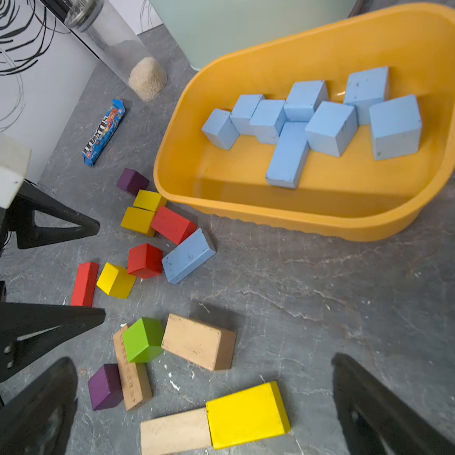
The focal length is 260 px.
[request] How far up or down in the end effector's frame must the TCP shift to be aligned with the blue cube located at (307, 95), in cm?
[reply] For the arm to point straight at the blue cube located at (307, 95), its up/down shift in the end effector's frame is 7.3 centimetres up.
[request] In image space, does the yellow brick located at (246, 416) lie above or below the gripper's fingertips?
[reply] In the picture, the yellow brick located at (246, 416) is below the gripper's fingertips.
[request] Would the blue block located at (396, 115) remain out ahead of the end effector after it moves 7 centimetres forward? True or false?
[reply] True
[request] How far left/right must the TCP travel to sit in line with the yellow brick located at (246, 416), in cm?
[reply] Roughly 3.2 centimetres to the right.
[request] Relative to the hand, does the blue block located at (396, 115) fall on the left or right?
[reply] The blue block located at (396, 115)? right.
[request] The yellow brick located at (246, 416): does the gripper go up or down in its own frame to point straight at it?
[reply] To aim directly at the yellow brick located at (246, 416), the end effector must shift, in its own frame, down.
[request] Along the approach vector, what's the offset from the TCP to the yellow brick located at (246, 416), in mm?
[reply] Roughly 53 millimetres ahead of the tips.
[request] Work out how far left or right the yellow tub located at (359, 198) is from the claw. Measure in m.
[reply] It comes to 0.128 metres to the right.
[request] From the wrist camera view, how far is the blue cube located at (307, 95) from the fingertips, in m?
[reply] The blue cube located at (307, 95) is 0.243 metres away.
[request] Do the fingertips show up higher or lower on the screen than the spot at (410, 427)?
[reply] In the photo, the fingertips appear higher than the spot at (410, 427).
